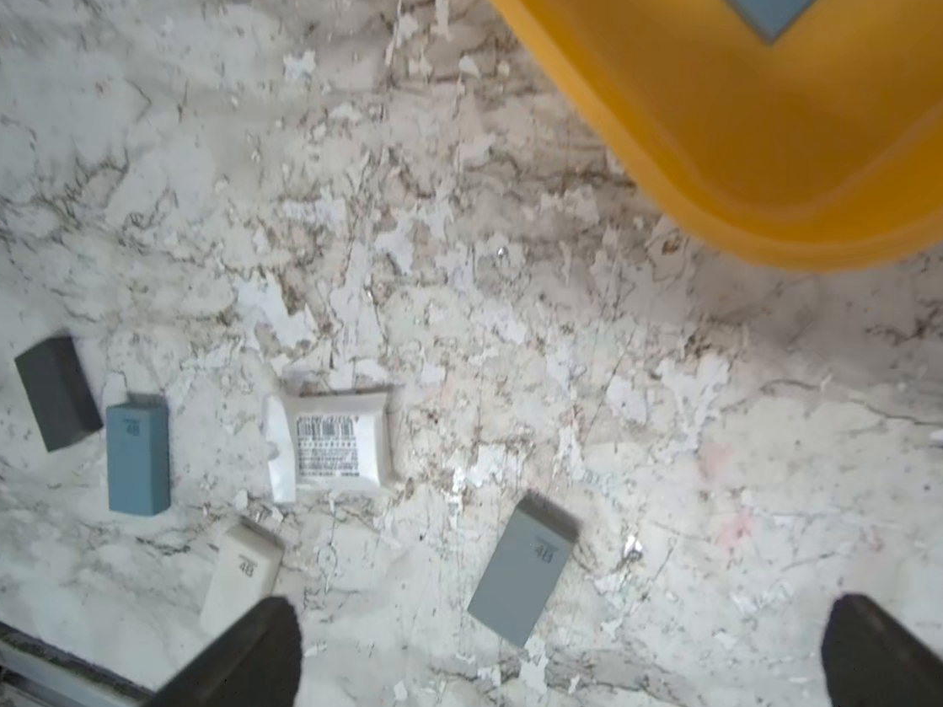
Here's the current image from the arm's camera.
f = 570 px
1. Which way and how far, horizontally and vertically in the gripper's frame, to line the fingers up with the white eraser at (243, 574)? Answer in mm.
The alignment correction needed for the white eraser at (243, 574) in the tool frame is 129 mm left and 110 mm down.
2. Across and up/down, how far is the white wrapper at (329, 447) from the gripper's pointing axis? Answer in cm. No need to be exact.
It's 9 cm left and 6 cm down in the gripper's frame.
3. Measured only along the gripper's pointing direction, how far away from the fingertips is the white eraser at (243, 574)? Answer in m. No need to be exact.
0.10 m forward.
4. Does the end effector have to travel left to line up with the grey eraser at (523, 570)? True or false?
True.
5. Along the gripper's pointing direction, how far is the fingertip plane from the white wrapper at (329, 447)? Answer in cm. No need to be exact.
Around 11 cm to go.
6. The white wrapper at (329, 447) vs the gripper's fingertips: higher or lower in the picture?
In the picture, the white wrapper at (329, 447) appears higher than the gripper's fingertips.
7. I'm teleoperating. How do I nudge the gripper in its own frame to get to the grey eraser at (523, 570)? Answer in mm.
Measured from the fingertips in the gripper's frame, the grey eraser at (523, 570) lies 10 mm left, 83 mm down and 83 mm forward.
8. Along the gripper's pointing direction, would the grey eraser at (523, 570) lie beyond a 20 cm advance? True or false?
False.
